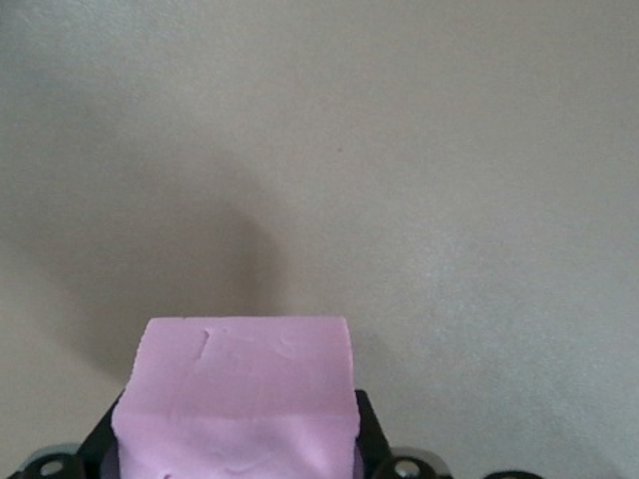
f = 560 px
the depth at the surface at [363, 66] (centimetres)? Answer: 21.5
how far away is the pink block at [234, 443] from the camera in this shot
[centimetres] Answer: 12.8
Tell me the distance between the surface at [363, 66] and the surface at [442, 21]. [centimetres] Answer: 3.4
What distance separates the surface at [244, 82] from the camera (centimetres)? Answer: 21.1
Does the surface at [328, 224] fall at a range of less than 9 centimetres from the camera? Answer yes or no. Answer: no
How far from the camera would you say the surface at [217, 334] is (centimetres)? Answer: 16.6
